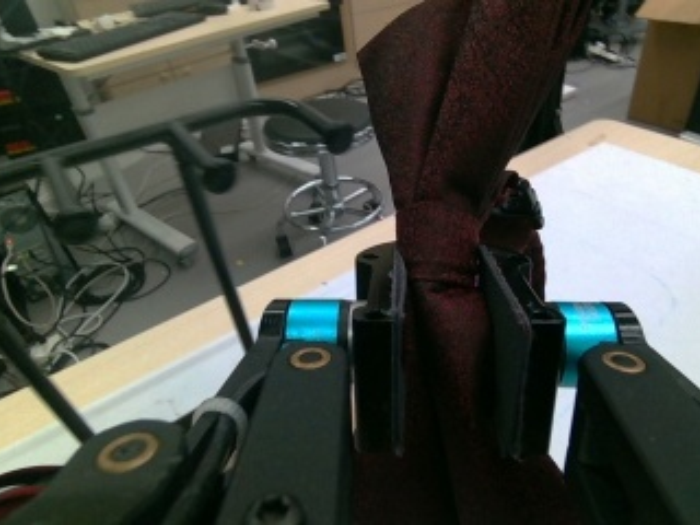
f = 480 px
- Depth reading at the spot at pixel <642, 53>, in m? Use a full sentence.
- The spot at pixel <642, 53> appears at a camera distance of 1.84 m.
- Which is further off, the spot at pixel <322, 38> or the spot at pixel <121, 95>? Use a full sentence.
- Depth comparison of the spot at pixel <322, 38> and the spot at pixel <121, 95>: the farther is the spot at pixel <322, 38>.
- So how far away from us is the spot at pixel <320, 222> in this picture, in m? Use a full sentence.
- Seen from the camera, the spot at pixel <320, 222> lies at a depth of 1.61 m.
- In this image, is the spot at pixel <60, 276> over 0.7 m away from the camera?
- Yes.
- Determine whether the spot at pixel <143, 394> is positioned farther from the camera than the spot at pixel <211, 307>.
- No.
